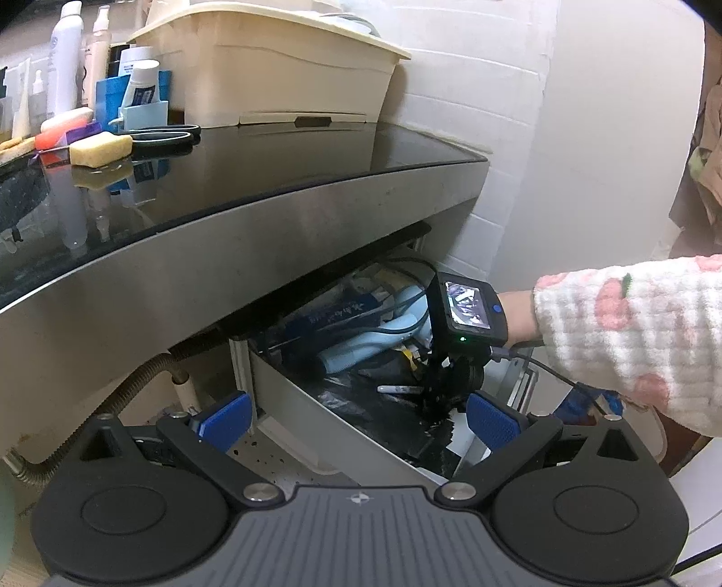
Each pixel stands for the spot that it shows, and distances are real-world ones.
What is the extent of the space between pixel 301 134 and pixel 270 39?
135 mm

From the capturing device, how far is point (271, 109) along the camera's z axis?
0.370m

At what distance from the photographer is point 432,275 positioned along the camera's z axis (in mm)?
646

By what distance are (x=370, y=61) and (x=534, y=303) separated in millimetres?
450

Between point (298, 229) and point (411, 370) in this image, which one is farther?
point (411, 370)

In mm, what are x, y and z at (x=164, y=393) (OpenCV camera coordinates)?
(-522, 209, 765)

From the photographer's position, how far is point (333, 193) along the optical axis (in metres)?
0.221

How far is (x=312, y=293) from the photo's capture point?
408 millimetres

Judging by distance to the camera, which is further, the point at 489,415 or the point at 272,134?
the point at 272,134

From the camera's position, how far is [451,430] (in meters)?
0.435

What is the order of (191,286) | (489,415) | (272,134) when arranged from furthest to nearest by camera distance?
(272,134), (191,286), (489,415)

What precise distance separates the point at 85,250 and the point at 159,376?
73.4cm

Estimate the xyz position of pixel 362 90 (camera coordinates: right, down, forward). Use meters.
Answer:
(0.002, -0.377, 0.476)

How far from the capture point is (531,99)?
0.423 metres

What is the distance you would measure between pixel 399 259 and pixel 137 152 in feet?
1.587

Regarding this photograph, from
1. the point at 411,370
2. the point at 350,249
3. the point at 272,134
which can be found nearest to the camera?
the point at 350,249

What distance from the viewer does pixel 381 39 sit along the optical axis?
0.392m

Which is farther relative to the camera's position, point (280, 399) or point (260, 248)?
point (280, 399)

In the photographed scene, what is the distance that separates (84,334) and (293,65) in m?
0.407

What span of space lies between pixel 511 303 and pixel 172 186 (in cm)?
29.9

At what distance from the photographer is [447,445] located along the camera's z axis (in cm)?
43.2

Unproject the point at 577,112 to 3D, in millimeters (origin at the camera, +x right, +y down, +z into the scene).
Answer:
(351, -327, 386)

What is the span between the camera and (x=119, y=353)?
132 millimetres
